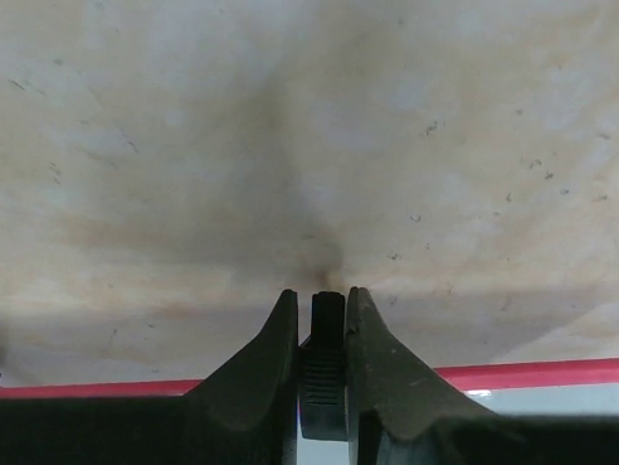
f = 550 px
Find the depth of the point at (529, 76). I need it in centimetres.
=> 9.9 centimetres or so.
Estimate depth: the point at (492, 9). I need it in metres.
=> About 0.087 metres.
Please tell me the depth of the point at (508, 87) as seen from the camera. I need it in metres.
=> The point at (508, 87) sits about 0.101 metres away.
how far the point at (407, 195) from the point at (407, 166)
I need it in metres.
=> Straight line: 0.011 metres.
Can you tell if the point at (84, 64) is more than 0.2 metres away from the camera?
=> nope
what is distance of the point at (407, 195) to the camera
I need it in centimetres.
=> 12.9 centimetres from the camera.
